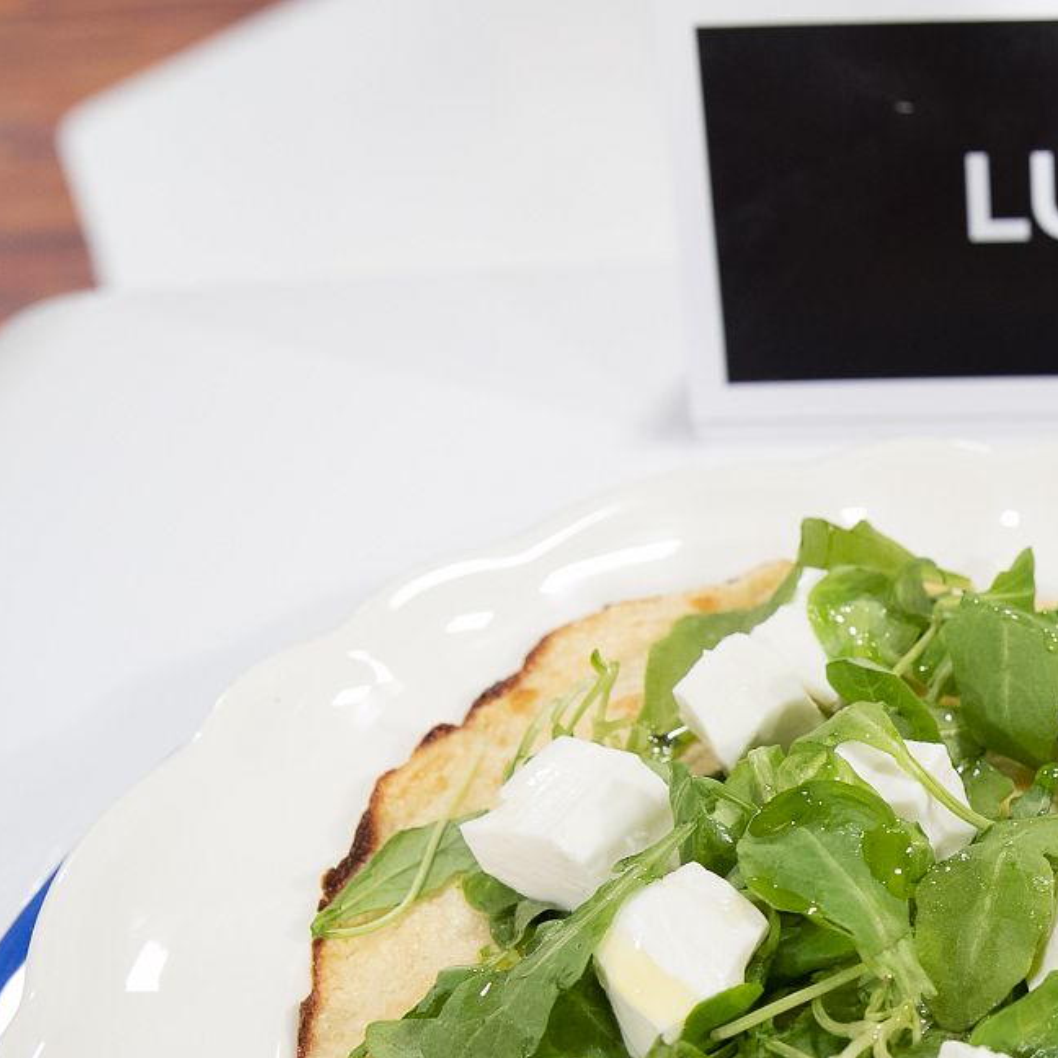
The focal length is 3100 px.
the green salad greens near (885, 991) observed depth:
19.8 inches.
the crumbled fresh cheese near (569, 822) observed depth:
20.5 inches.
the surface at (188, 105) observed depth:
34.8 inches.
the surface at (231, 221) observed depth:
33.4 inches.
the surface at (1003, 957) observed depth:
19.7 inches.
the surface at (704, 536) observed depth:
24.4 inches.
